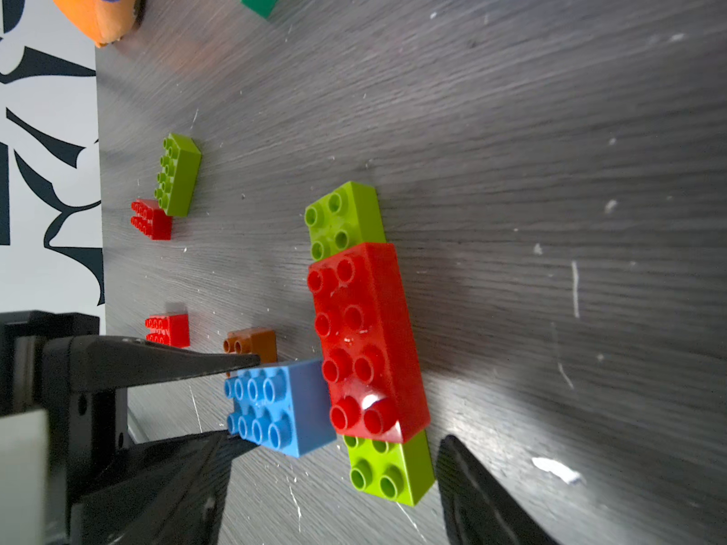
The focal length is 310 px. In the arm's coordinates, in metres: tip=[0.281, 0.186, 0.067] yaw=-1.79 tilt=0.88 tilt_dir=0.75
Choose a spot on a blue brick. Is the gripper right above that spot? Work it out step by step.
Blue brick: at (280, 396)
Where the gripper would land: (370, 431)
Offset right in the picture ~ -0.040 m
Offset up in the picture ~ 0.003 m
Picture right, in the arm's axes = (cos(yaw), sin(yaw)) = (cos(-1.79), sin(-1.79)) = (-0.217, -0.976)
Picture up, in the arm's axes = (-sin(yaw), cos(yaw)) = (0.976, -0.217)
Move = offset right * picture right + offset up * picture up = -0.040 * (-0.217, -0.976) + 0.003 * (0.976, -0.217) = (0.012, 0.038) m
Target = tip + move = (0.281, 0.186) + (0.012, 0.038) = (0.293, 0.224) m
Length of the move = sqrt(0.012**2 + 0.038**2) = 0.040 m
Lined up (within 0.02 m)? 0.040 >= 0.02, so no
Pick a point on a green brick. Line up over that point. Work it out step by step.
Green brick: at (343, 218)
Where the gripper would land: (370, 431)
Offset right in the picture ~ -0.027 m
Offset up in the picture ~ 0.073 m
Picture right, in the arm's axes = (cos(yaw), sin(yaw)) = (cos(-1.79), sin(-1.79)) = (-0.217, -0.976)
Picture up, in the arm's axes = (-sin(yaw), cos(yaw)) = (0.976, -0.217)
Move = offset right * picture right + offset up * picture up = -0.027 * (-0.217, -0.976) + 0.073 * (0.976, -0.217) = (0.077, 0.011) m
Target = tip + move = (0.281, 0.186) + (0.077, 0.011) = (0.358, 0.197) m
Length of the move = sqrt(0.077**2 + 0.011**2) = 0.078 m
Already lined up (within 0.02 m)? 0.078 >= 0.02, so no
